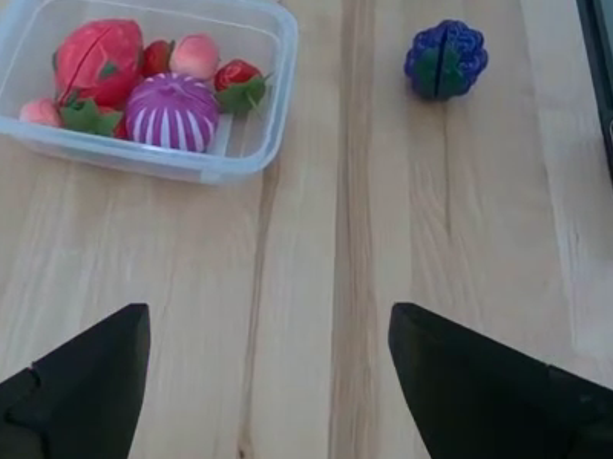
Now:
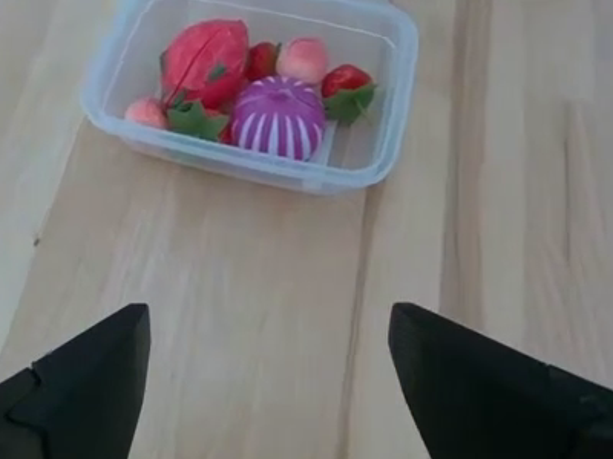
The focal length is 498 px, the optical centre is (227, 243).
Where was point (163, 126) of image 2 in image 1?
[58, 124]
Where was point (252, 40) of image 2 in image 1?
[146, 39]
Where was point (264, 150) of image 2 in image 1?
[157, 143]
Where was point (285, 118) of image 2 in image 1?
[175, 112]
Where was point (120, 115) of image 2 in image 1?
[14, 115]
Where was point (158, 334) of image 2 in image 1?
[61, 330]
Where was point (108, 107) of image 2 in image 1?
[0, 108]
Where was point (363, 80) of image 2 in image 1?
[252, 73]
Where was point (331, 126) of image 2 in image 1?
[227, 119]
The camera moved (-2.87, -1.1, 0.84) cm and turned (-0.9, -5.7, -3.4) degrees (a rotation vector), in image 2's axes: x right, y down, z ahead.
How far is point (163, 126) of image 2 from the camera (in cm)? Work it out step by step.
In image 1: (58, 124)
Lens distortion: small
With the camera's turn undone = (58, 124) rotated by (0.9, 5.7, 3.4) degrees = (118, 111)
Shift in x = 118 - 163 = -45 px
Pixels from centre = 118 - 227 = -109 px
Depth = (focal length × move right - pixels from centre × move ahead) / shift = (498 × (-2.87) - (-109) × 0.84) / (-45) = (-1429.26 - (-91.56)) / (-45) = -1337.7 / (-45) = 29.7 cm
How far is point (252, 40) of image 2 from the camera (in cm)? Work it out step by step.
In image 1: (146, 39)
Lens distortion: small
With the camera's turn undone = (146, 39) rotated by (0.9, 5.7, 3.4) degrees = (208, 29)
Shift in x = 208 - 252 = -44 px
Pixels from centre = 208 - 227 = -19 px
Depth = (focal length × move right - pixels from centre × move ahead) / shift = (498 × (-2.87) - (-19) × 0.84) / (-44) = (-1429.26 - (-15.96)) / (-44) = -1413.3 / (-44) = 32.1 cm
